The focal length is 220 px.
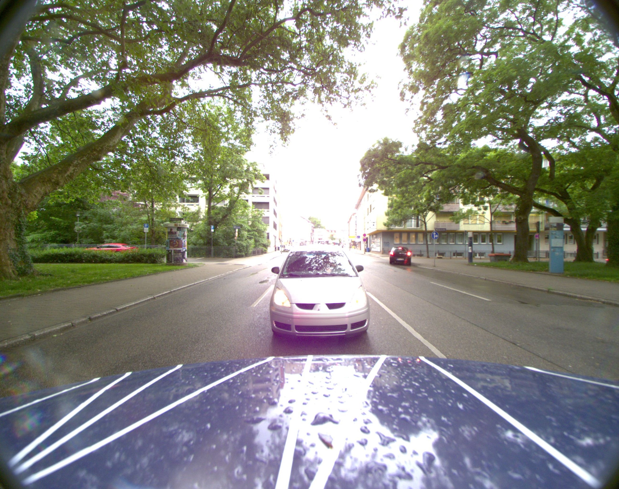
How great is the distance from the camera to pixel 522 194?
1429cm

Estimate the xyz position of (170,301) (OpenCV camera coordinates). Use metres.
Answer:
(-4.36, 1.71, 6.75)

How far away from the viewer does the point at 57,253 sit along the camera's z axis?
15.8 m

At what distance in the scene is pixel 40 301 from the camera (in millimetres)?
6088

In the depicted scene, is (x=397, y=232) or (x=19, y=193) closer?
(x=19, y=193)

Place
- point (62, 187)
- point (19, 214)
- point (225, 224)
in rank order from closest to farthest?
point (19, 214) < point (62, 187) < point (225, 224)

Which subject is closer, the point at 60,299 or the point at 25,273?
the point at 60,299

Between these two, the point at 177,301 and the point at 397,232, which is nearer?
the point at 177,301

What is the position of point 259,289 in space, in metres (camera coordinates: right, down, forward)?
(-1.98, 1.64, 8.51)

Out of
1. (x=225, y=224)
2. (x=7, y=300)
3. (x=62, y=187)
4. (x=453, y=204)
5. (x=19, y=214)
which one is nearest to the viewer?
(x=7, y=300)

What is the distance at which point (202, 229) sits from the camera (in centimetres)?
2746

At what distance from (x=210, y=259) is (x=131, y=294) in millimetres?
15688

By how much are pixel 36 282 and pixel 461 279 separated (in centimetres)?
1713

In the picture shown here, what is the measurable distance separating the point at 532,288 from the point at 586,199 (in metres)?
5.94

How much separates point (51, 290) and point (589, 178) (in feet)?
93.9

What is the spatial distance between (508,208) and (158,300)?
123 ft

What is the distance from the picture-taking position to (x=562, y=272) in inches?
423

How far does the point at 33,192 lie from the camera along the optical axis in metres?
7.63

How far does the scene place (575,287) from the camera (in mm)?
8270

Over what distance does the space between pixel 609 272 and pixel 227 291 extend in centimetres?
1743

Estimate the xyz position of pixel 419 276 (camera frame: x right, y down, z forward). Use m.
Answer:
(5.88, 1.59, 11.70)

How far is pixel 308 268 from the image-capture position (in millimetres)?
6044

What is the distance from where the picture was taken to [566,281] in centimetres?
948
